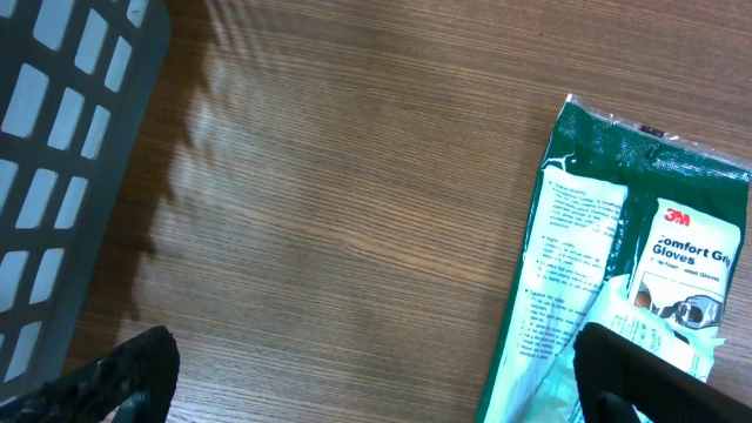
Input: I'm teleoperating. How do I nudge the gripper in its own frame to get to the grey plastic basket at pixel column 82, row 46? Reply in plain English.
Output: Go 12.8 centimetres left, 6.5 centimetres up and 10.9 centimetres forward.
Input: What's the range from the camera to the green glove package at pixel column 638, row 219? Reply in plain English.
Output: The green glove package sits about 23.1 centimetres away.
Input: what's the side-to-side gap from the fingers to the green glove package
Reply in plain English.
Output: Approximately 16.0 centimetres right.
